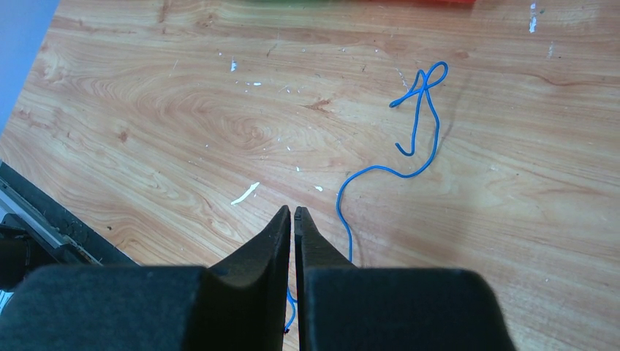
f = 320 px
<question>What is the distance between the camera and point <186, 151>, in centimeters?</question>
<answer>32.6 cm.</answer>
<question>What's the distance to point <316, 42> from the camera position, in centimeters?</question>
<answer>28.1 cm.</answer>
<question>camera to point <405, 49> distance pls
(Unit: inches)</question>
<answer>9.5 in.</answer>
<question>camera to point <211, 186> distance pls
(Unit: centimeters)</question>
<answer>29.9 cm.</answer>
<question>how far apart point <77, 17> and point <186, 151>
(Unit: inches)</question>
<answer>15.5 in.</answer>
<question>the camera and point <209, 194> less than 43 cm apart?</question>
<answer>Yes.</answer>
